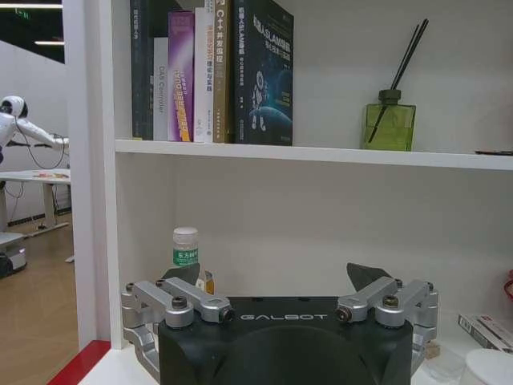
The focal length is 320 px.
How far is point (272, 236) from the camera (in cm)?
68.2
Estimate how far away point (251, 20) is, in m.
0.465
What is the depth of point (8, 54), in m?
3.590
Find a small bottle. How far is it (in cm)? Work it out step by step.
Pixel: (389, 122)
Edge pixels: (365, 118), (413, 121)
Apparent size = sqrt((413 - 365)^2 + (121 - 118)^2) = 48 px
True size: about 8.8 cm
Depth = focal length * true size / apparent size = 320 * 8.8 / 48 = 58.7 cm
